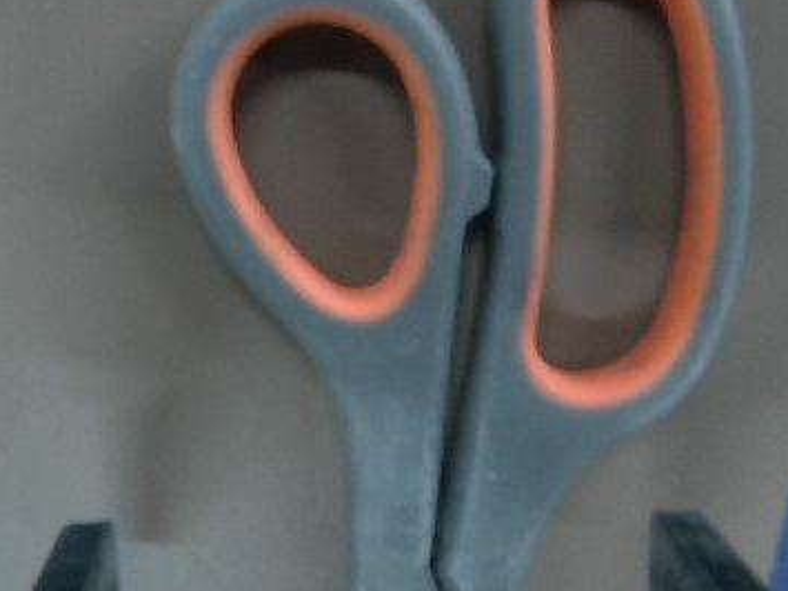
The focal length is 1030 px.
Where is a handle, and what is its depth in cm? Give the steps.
Pixel: (542, 421)
Opposite edges: (490, 261), (733, 285)
Span in pixels = sqrt((733 - 490)^2 + (285 - 261)^2) = 244 px
Real span ≈ 3.7 cm
Depth = focal length * real span / span in pixels = 1030 * 3.7 / 244 = 15.6 cm
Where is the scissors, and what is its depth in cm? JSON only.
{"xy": [453, 498], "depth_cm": 15.2}
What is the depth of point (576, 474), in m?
0.15
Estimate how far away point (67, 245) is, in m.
0.15
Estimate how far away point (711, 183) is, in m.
0.15
